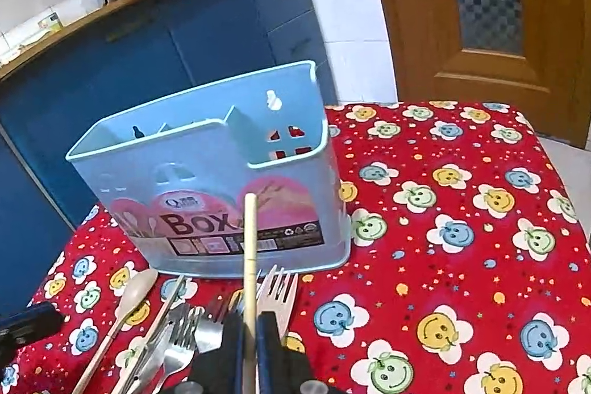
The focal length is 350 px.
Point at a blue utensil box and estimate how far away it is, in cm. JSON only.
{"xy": [174, 165], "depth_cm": 21.6}
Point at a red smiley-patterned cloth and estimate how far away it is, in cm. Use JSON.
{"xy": [465, 306], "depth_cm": 20.1}
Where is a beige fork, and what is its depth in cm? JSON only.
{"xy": [278, 287], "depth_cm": 24.7}
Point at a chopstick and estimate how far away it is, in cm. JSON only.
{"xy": [155, 328], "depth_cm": 27.9}
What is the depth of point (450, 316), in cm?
20.1
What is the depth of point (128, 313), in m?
0.303
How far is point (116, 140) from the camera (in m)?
0.292
